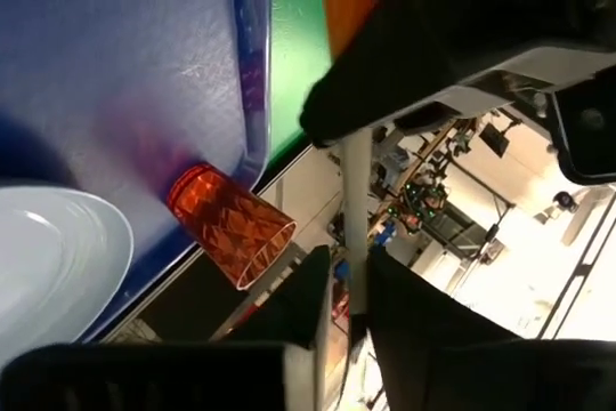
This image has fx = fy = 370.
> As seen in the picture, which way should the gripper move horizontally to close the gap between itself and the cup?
left
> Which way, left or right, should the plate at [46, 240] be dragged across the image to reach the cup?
right
